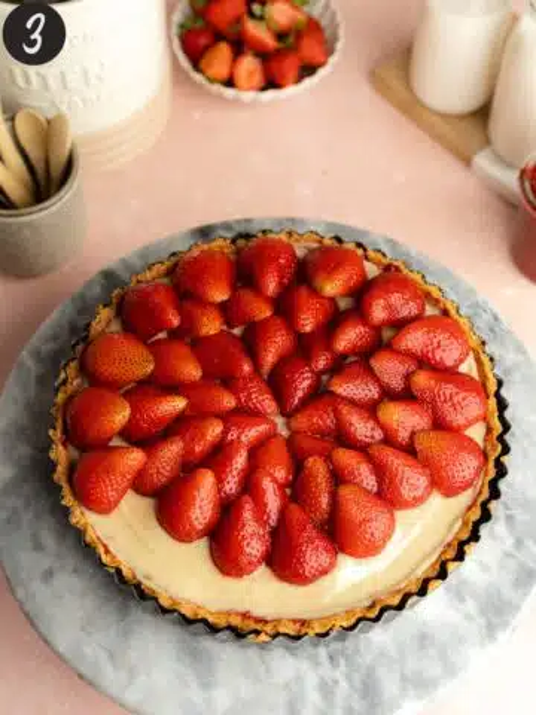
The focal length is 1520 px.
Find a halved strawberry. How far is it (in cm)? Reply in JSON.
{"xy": [300, 548], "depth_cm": 79.3}
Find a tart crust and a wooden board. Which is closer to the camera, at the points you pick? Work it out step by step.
Tart crust: at (288, 624), depth: about 79.7 cm
Wooden board: at (426, 119), depth: about 106.0 cm
Comparison: 79.7 < 106.0
Closer: tart crust
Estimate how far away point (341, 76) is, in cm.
109.9
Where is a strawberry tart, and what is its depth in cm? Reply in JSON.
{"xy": [279, 432], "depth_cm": 84.4}
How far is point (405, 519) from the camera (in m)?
0.82
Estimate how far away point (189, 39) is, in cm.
107.0
